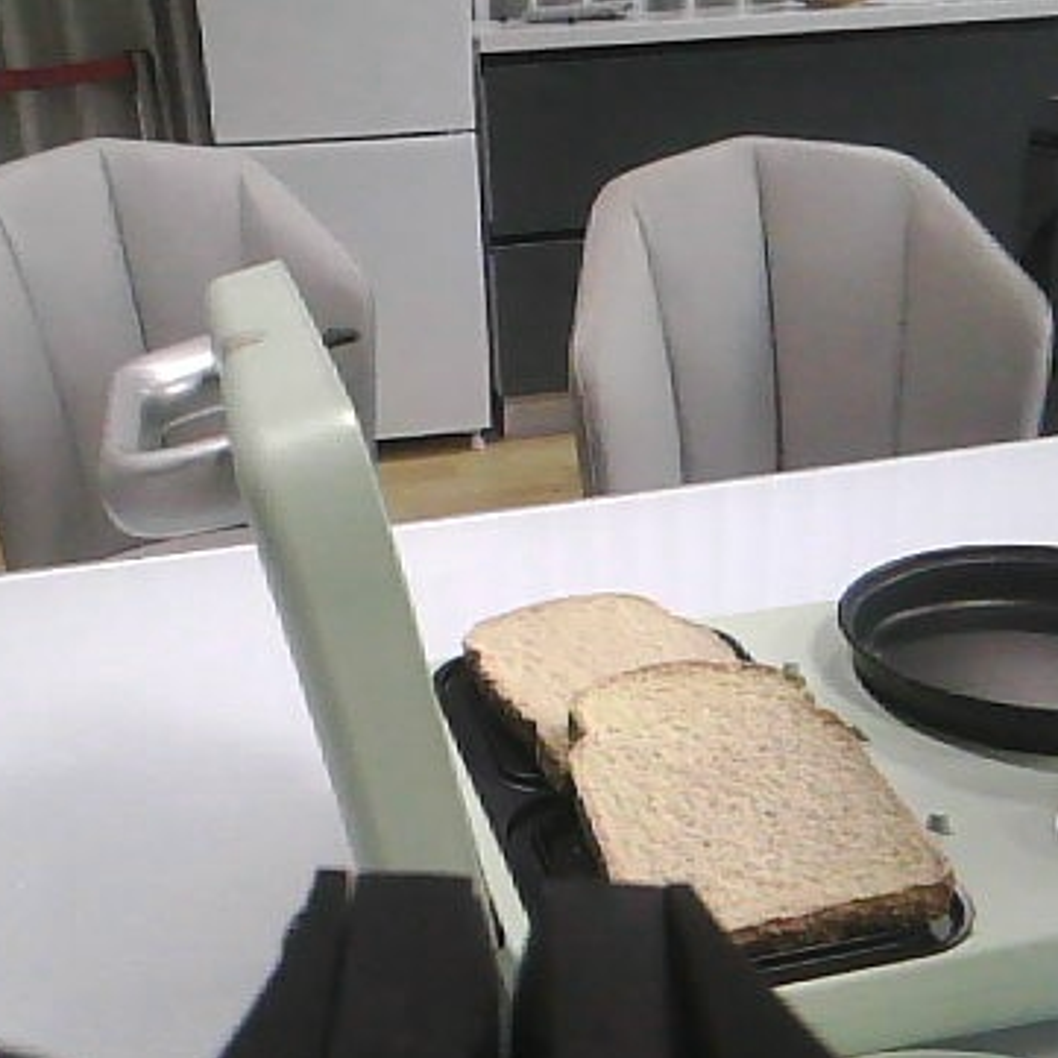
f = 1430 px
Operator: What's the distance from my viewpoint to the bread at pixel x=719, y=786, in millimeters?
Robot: 488mm
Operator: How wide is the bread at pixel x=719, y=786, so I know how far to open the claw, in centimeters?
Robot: 10.3cm
